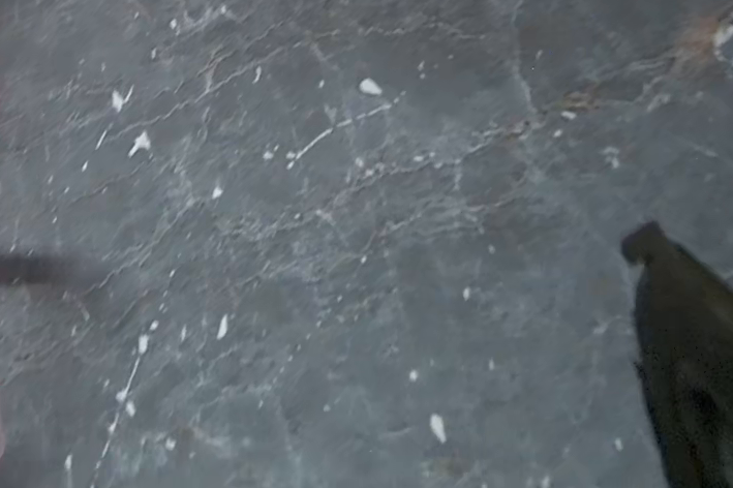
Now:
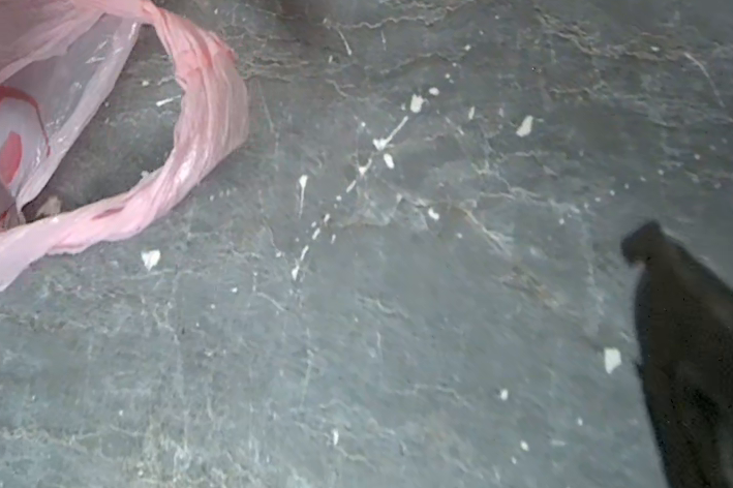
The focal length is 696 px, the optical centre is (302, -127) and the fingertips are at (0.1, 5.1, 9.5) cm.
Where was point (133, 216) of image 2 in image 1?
out of view
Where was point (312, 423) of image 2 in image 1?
out of view
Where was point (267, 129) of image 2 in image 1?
[33, 424]
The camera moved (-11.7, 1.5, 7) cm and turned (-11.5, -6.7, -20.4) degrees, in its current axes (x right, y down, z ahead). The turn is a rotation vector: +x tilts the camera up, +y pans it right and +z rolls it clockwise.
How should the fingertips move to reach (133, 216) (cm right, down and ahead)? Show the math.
In image 1: out of view, so can't triangulate
Depth by eye ~ 24.8 cm
Right of the camera ~ -6.0 cm
Down from the camera ~ 11.4 cm
Offset = (right, down, depth) - fingertips = (-6.0, 11.4, 24.8) - (0.1, 5.1, 9.5) = (-6.1, 6.3, 15.3) cm
Between the fingers? no
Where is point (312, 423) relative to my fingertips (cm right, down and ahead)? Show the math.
In image 1: out of view, so can't triangulate
Depth by eye ~ 21.9 cm
Right of the camera ~ 0.4 cm
Down from the camera ~ 16.2 cm
Offset = (right, down, depth) - fingertips = (0.4, 16.2, 21.9) - (0.1, 5.1, 9.5) = (0.3, 11.1, 12.4) cm
Between the fingers? no
